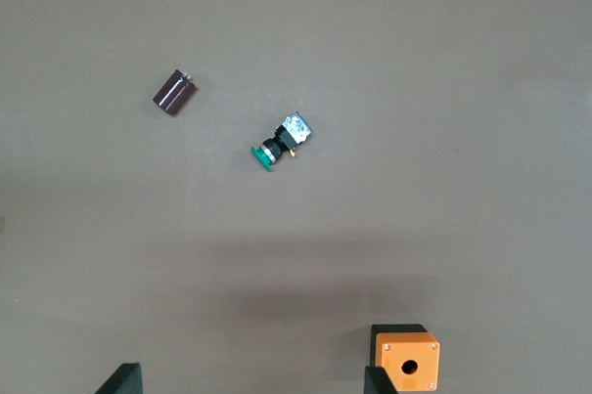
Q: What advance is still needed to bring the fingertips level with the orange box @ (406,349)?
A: The approach-axis offset between the TCP and the orange box @ (406,349) is 0.325 m.
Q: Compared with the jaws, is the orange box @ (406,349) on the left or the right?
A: To bring the tool in line with the orange box @ (406,349), nudge it right.
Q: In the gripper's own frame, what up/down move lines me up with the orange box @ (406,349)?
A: The gripper's vertical error to the orange box @ (406,349), expressed in its own frame, is 0.130 m down.
